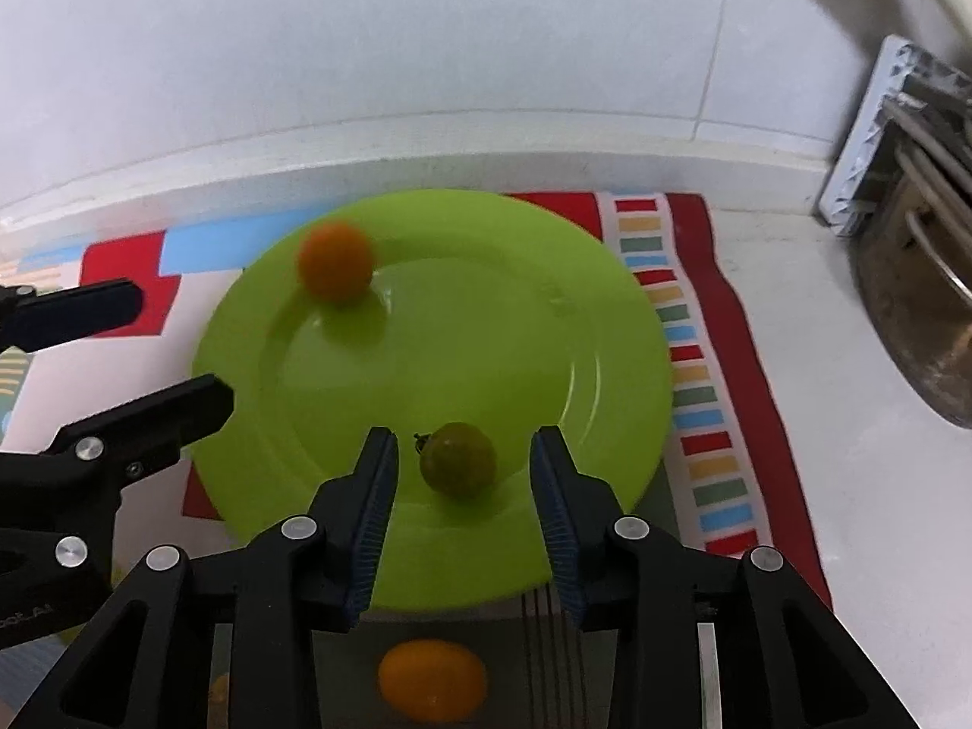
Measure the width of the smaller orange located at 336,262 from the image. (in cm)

Around 3.9 centimetres, I'd say.

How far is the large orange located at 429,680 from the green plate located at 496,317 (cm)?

The distance is about 16.3 centimetres.

